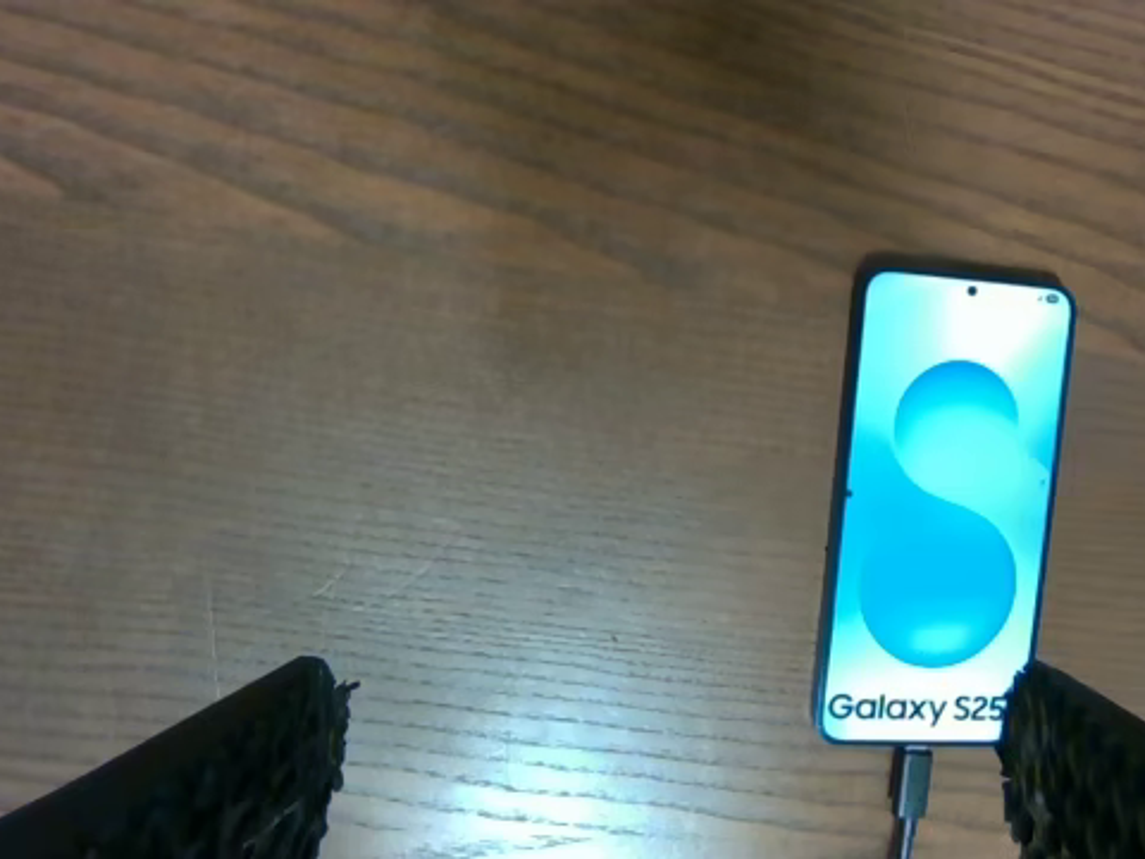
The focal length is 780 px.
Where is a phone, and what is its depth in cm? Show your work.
Pixel: (957, 359)
Opposite edges: (917, 743), (969, 264)
Span in the image = √((969 − 917)² + (743 − 264)²) = 482 px
Real span ≈ 16.1 cm
Distance = focal length × real span / span in the image = 780 × 16.1 / 482 = 26.1 cm
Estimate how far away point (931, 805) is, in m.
0.274
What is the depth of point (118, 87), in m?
0.214
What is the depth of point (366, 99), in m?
0.225
